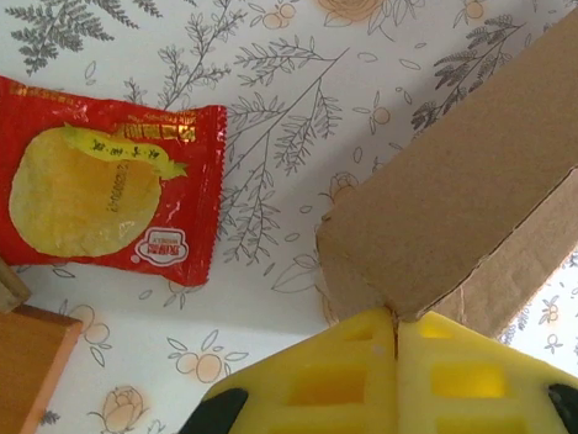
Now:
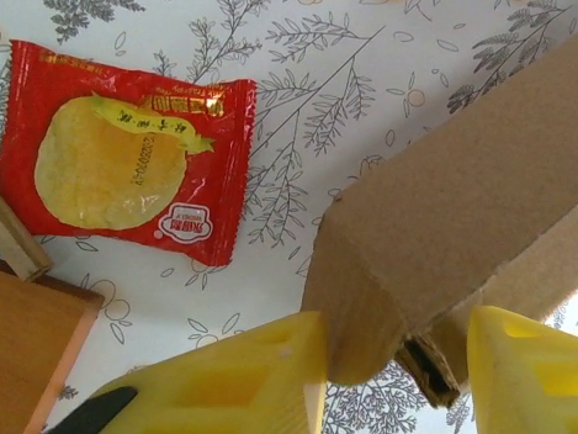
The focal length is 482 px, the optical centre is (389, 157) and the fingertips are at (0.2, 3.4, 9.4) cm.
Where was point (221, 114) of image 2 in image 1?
[193, 139]
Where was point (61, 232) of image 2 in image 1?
[37, 261]
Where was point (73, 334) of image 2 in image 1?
[53, 360]
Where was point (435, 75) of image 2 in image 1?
[399, 93]
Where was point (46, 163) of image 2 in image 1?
[20, 194]
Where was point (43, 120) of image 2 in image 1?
[16, 152]
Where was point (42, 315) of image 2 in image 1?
[22, 343]
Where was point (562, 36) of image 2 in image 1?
[517, 51]
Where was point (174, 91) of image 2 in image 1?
[146, 119]
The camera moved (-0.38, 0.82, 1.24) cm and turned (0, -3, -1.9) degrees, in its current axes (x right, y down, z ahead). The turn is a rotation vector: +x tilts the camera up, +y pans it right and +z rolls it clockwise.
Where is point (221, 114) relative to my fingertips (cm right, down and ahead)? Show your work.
Same point in image 1: (193, 139)
Lens distortion: small
With the camera's turn undone = (193, 139) rotated by (0, 3, 1.9) degrees = (223, 133)
Disparity in y = 133 − 114 = 19 px
Pixels from centre = 133 − 157 = -24 px
Depth = (focal length × move down − pixels from centre × move ahead) / disparity = (482 × 0.82 − (-24) × 1.24) / 19 = (395.24 − (-29.76)) / 19 = 425 / 19 = 22.4 cm
Right of the camera = (x − centre x) × depth / focal length = (221 − 389) × 22.4 / 482 = -7.8 cm
Down from the camera = (y − centre y) × depth / focal length = (114 − 157) × 22.4 / 482 = -2.0 cm
Offset = (right, down, depth) − fingertips = (-7.8, -2.0, 22.4) − (0.2, 3.4, 9.4) = (-8.0, -5.4, 13.0) cm
Between the fingers? no
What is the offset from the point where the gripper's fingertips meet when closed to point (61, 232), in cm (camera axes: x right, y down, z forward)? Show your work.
Same point in image 1: (37, 261)
Lens distortion: small
With the camera's turn undone = (37, 261) rotated by (0, 3, 1.9) degrees = (71, 246)
Disparity in y = 246 − 232 = 14 px
Pixels from centre = 246 − 157 = 89 px
Depth = (focal length × move down − pixels from centre × move ahead) / disparity = (482 × 0.82 − 89 × 1.24) / 14 = (395.24 − 110.36) / 14 = 284.88 / 14 = 20.3 cm
Right of the camera ≈ -14.0 cm
Down from the camera ≈ 3.2 cm
Offset = (right, down, depth) − fingertips = (-14.0, 3.2, 20.3) − (0.2, 3.4, 9.4) = (-14.2, -0.2, 10.9) cm
Between the fingers? no
